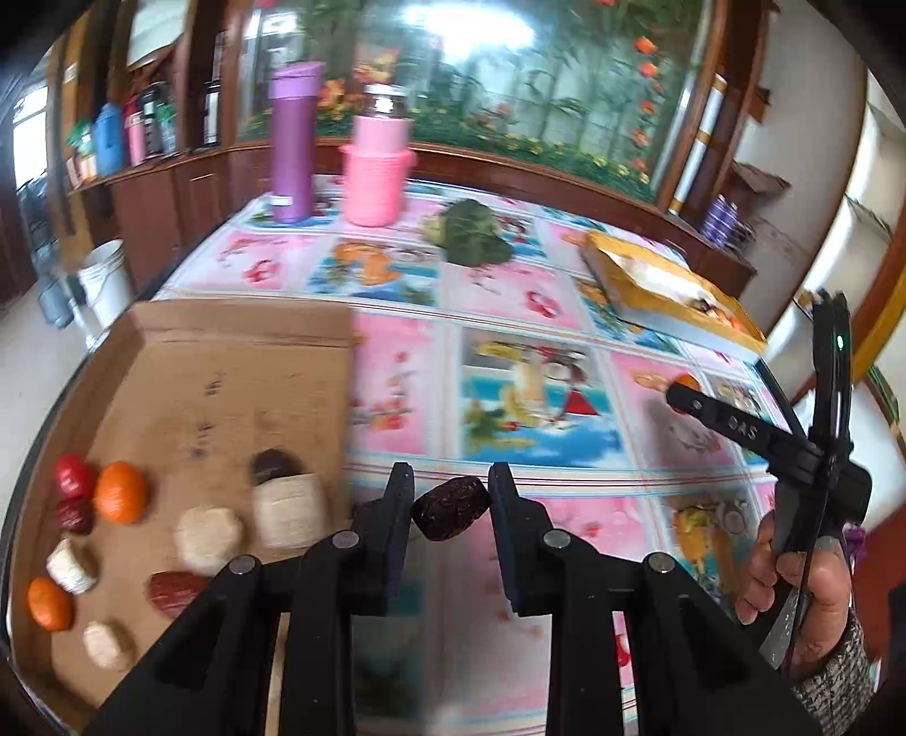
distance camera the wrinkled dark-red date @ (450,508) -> 111 millimeters
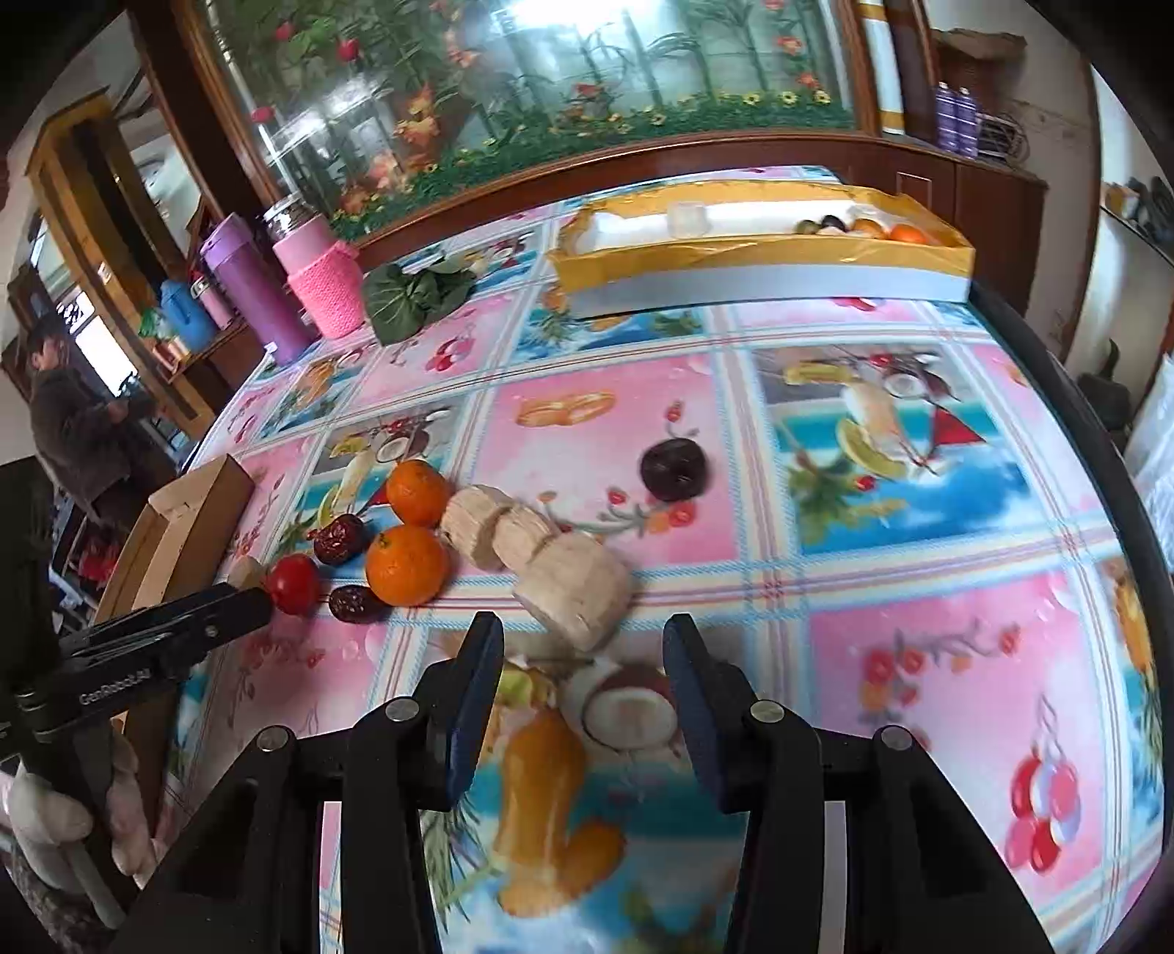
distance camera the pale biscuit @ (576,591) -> 136 millimeters
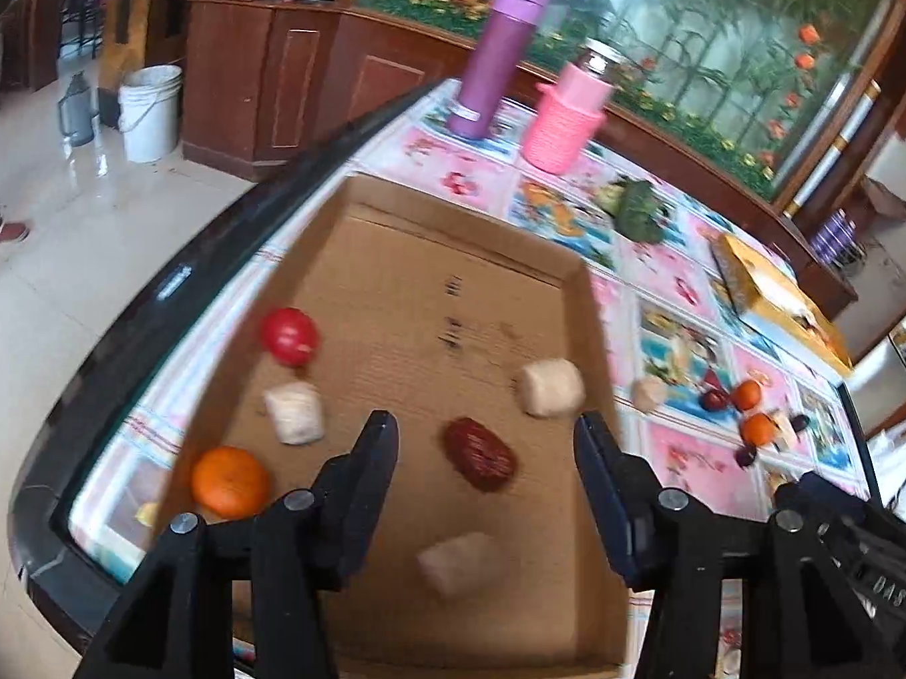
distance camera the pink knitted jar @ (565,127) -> 470 millimeters
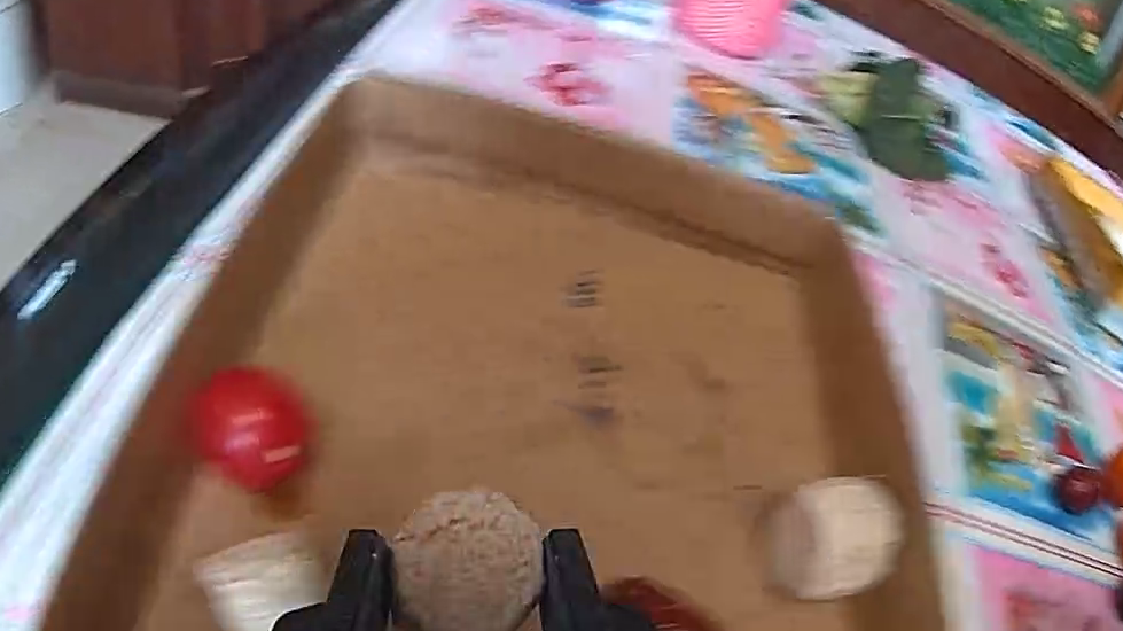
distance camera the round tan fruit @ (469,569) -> 113 millimeters
